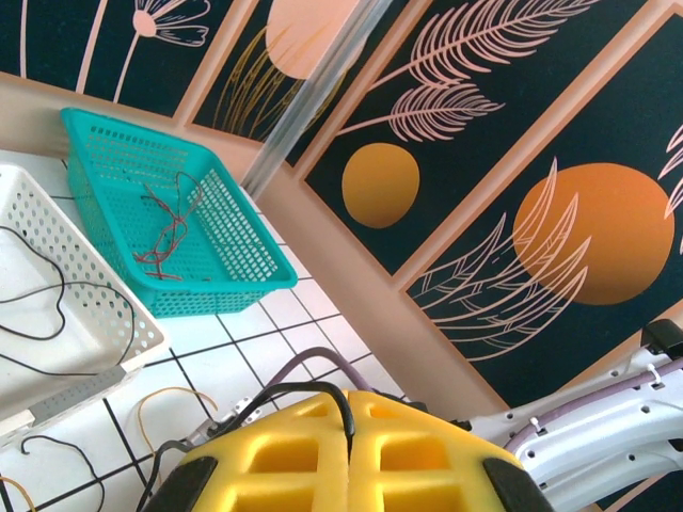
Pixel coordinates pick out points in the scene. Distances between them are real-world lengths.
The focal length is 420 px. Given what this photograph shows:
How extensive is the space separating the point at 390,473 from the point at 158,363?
1.674 feet

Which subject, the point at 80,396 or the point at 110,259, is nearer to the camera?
the point at 80,396

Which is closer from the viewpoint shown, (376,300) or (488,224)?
(488,224)

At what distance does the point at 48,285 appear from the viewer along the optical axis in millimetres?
486

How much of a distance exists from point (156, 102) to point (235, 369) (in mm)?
477

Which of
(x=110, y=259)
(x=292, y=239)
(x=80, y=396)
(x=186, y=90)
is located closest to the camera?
(x=80, y=396)

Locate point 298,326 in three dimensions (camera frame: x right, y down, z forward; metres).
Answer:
(-0.072, 0.119, 0.737)

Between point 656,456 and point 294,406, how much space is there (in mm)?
412

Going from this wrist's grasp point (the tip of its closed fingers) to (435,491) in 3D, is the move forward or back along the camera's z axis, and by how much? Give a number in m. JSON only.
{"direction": "back", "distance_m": 0.035}

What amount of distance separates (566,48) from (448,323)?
0.514m

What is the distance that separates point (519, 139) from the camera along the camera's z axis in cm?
73.1

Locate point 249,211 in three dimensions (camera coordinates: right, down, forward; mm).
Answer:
(-151, -78, 707)

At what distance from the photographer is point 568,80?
687mm

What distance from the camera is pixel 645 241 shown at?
64.3 centimetres

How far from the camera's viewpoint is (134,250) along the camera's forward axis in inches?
24.43

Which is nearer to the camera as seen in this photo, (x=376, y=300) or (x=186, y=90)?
(x=186, y=90)

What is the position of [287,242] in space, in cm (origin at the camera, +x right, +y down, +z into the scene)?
(-12.3, -3.7, 100.6)

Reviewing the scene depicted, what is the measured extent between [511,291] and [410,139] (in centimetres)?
35.1

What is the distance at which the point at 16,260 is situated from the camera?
485 millimetres

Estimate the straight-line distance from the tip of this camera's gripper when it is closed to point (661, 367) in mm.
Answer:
357

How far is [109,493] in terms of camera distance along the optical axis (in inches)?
14.88

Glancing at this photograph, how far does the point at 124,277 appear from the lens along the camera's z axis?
0.466 metres

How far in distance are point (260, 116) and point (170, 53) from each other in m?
0.257

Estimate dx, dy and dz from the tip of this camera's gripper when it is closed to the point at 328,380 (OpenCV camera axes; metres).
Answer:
(-0.020, 0.162, 0.586)

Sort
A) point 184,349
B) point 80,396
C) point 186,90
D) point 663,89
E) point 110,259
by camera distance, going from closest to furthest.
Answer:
point 80,396 → point 110,259 → point 184,349 → point 663,89 → point 186,90

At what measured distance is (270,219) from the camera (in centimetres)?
103.0

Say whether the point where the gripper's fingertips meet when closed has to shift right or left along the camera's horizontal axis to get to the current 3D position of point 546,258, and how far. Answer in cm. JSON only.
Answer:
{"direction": "right", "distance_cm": 35.3}
